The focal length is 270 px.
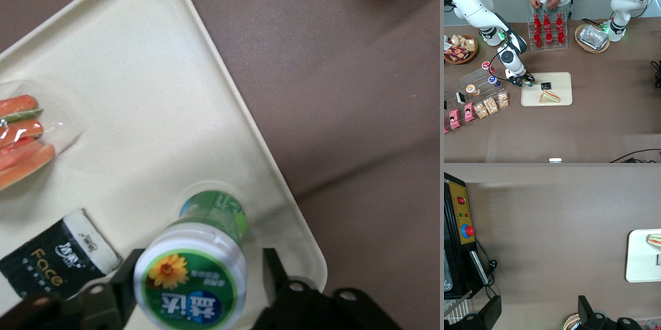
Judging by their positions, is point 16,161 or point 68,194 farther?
point 68,194

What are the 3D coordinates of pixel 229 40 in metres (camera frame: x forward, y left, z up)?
(0.179, -0.005, 0.085)

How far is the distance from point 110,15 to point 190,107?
83mm

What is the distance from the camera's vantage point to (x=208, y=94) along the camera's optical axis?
0.609ft

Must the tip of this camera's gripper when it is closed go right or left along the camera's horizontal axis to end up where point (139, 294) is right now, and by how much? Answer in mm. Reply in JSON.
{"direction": "left", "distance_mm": 30}

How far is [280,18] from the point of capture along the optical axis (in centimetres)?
17.3

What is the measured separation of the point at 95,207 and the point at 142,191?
0.139 ft

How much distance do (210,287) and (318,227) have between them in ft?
0.357

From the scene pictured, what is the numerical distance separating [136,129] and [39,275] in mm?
131

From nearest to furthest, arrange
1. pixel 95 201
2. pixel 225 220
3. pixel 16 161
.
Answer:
pixel 225 220 → pixel 16 161 → pixel 95 201

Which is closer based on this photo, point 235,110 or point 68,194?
point 235,110

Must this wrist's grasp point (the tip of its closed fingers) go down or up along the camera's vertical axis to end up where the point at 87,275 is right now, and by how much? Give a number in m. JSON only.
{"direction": "down", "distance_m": 0.028}

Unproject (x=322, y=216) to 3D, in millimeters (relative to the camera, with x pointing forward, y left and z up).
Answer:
(195, -74, -38)

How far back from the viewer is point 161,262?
12.2 centimetres

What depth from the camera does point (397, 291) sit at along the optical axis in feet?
0.657

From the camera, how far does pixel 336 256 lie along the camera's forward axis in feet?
0.656

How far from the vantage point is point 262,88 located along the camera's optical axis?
0.600 feet

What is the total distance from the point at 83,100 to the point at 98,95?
0.013m

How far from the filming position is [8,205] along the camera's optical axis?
0.724ft

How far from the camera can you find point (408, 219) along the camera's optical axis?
0.620ft

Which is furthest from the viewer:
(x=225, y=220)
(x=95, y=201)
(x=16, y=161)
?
(x=95, y=201)

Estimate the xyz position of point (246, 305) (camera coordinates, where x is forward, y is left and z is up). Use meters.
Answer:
(0.214, -0.019, -0.114)

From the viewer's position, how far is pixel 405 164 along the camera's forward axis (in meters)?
0.182

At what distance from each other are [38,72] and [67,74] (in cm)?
2.3

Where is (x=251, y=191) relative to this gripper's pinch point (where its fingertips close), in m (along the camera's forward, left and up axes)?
(0.041, -0.031, 0.034)

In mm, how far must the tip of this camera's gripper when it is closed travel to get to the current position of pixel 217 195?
47

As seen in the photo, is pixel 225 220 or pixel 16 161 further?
pixel 16 161
